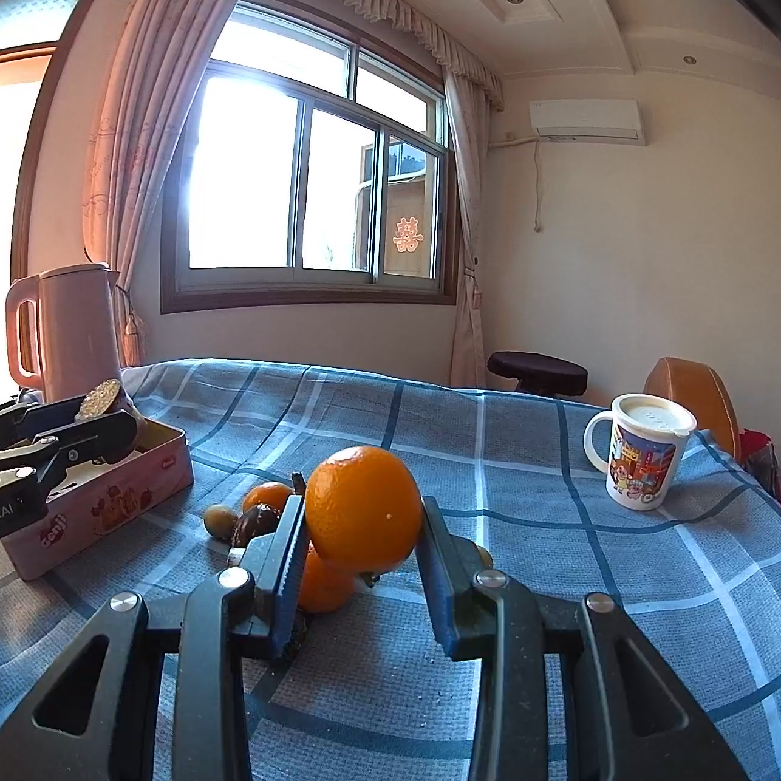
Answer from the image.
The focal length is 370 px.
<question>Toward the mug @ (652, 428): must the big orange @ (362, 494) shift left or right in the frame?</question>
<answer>right</answer>
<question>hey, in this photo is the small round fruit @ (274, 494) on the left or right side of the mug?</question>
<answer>left</answer>
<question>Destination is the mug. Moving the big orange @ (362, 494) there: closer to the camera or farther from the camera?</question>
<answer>farther</answer>
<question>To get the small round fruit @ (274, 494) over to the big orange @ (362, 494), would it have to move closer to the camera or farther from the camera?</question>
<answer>closer</answer>
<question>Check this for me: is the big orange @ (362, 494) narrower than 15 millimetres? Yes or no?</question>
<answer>no</answer>
